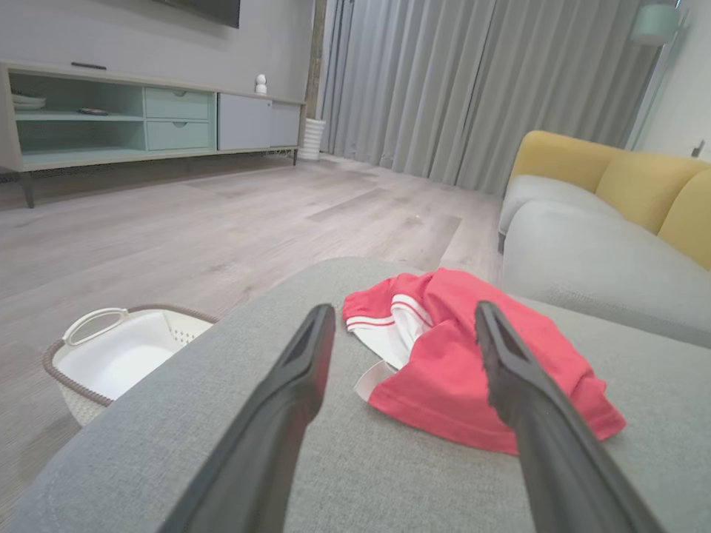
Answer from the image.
Along the camera's viewing axis, the garment at (461, 363) is 0.9 feet out.
The range from the camera to the spot at (424, 228) is 6.8 feet.
Checking the spot at (574, 269) against the low TV cabinet at (113, 118), the farther from the camera turns out to be the low TV cabinet at (113, 118).
Between the low TV cabinet at (113, 118) and the garment at (461, 363), the distance is 6.4 feet.
In the real scene, the spot at (454, 211) and the spot at (424, 228) are separated by 2.1 feet, point to point.
Of the spot at (266, 267) and the spot at (457, 313), the one sitting further away is the spot at (266, 267).
